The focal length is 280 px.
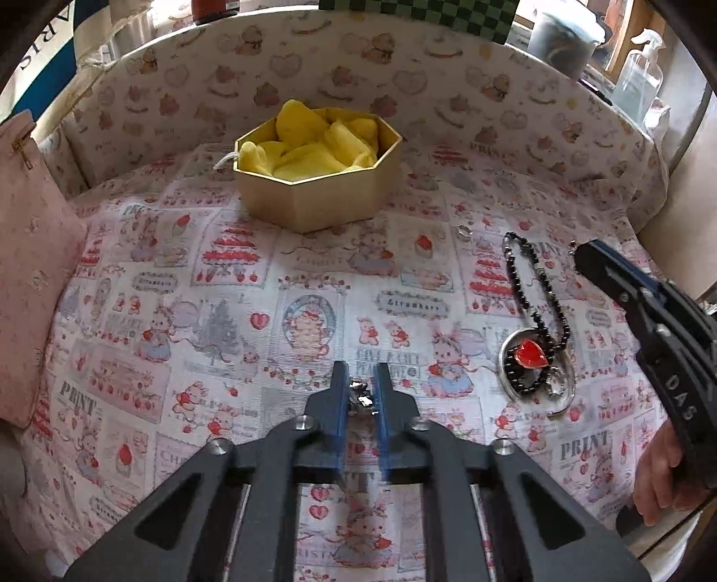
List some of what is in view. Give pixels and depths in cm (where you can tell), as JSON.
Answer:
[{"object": "small ring", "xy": [464, 232]}, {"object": "gold octagonal box", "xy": [314, 183], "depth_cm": 14.5}, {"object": "pink cushion", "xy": [32, 269]}, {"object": "small silver earring", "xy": [361, 401]}, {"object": "black bead bracelet", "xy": [533, 287]}, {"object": "red heart pendant", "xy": [531, 354], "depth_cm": 14.3}]

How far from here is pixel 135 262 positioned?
160mm

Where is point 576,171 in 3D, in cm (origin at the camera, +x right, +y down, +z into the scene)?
(32.7, -19.1, 27.9)

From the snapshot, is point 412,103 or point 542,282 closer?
point 542,282

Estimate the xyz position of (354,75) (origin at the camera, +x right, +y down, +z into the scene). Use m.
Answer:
(-0.002, -0.234, 0.217)

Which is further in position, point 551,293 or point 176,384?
point 551,293

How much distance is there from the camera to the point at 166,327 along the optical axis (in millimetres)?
140

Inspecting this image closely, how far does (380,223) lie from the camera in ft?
0.613

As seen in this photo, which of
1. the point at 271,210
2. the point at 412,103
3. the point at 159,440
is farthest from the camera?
the point at 412,103

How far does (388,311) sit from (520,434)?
0.357 ft

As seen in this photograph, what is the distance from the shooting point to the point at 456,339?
0.153 m

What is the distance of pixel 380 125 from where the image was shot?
19.0 cm

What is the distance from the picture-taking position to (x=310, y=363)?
0.135m

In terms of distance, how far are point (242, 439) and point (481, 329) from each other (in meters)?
0.150

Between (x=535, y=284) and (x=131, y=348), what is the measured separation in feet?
0.952

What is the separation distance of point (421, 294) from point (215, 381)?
0.422 ft

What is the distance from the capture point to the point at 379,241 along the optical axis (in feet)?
0.584

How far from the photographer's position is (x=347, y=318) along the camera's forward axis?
0.489 ft
